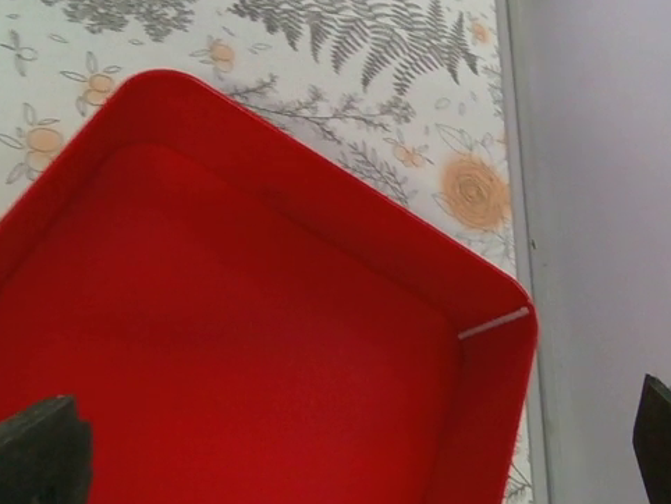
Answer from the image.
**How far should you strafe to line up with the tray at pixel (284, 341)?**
Left 39 millimeters

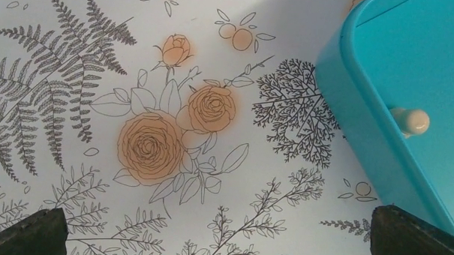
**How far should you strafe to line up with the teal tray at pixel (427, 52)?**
Right 110 millimeters

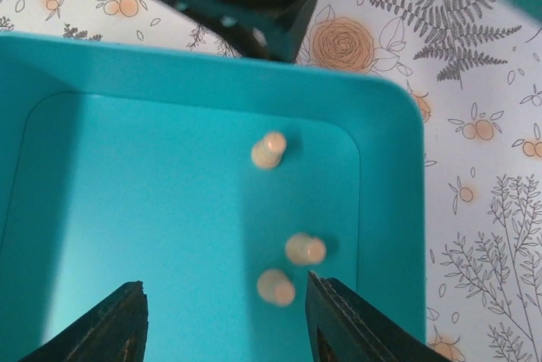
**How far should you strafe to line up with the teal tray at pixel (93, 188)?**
Left 74 millimeters

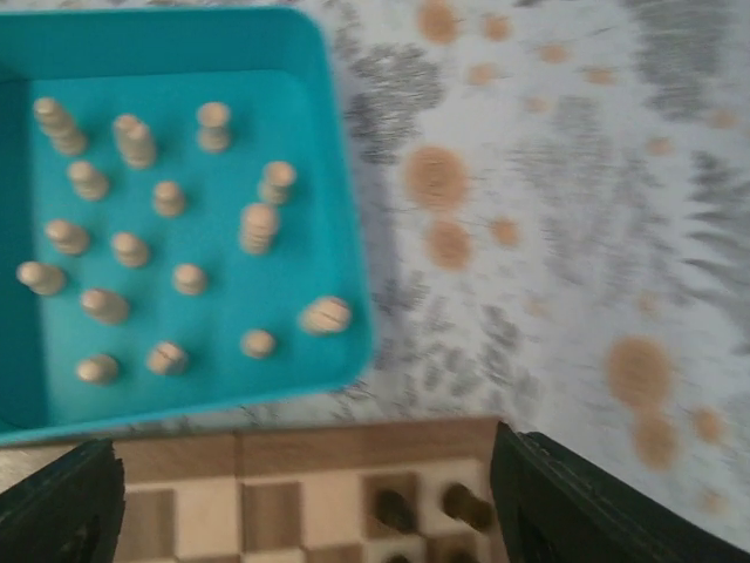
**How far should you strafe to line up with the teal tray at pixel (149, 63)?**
Left 94 millimeters

